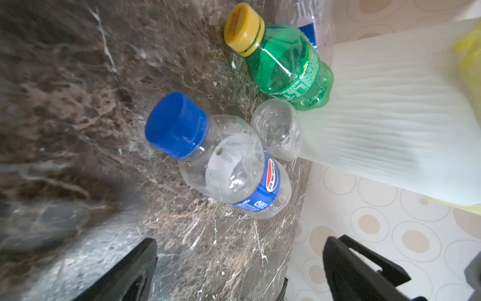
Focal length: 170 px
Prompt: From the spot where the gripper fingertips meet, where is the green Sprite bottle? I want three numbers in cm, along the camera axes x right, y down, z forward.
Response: (4.9, -11.9, 6.5)

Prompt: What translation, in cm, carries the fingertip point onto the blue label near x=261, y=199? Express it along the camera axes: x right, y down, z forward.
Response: (1.9, -1.5, 3.8)

